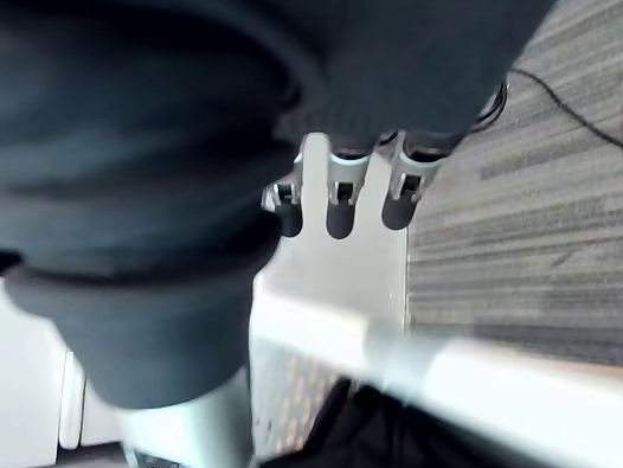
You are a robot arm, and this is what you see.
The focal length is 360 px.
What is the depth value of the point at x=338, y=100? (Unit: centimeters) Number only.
6.1

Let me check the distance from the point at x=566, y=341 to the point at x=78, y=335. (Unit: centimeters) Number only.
62.7

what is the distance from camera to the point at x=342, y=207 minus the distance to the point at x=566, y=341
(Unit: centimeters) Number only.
-34.1

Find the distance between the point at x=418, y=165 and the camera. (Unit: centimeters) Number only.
13.7

